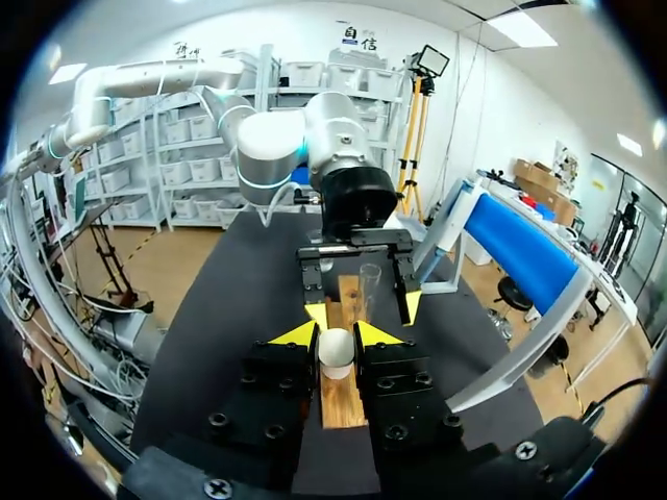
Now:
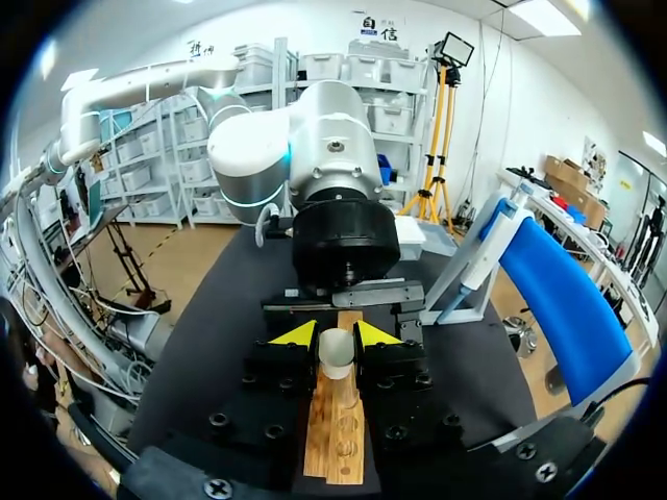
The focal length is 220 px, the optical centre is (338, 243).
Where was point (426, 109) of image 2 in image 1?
[400, 117]
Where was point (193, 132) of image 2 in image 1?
[175, 134]
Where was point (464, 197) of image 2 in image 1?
[435, 199]
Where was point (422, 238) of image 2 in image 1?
[399, 226]
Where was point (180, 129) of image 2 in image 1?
[162, 131]
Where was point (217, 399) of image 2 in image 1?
[229, 367]
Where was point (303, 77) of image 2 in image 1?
[285, 84]
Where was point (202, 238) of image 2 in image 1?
[182, 240]
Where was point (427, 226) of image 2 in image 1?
[403, 218]
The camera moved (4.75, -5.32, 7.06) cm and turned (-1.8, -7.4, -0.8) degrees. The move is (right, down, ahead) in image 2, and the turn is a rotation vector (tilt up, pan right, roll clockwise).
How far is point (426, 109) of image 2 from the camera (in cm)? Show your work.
In image 1: (400, 117)
Lens distortion: too large to triangulate
Depth ≈ 135.9 cm
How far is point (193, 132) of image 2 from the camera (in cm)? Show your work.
In image 1: (175, 134)
Lens distortion: too large to triangulate
Depth ≈ 157.7 cm
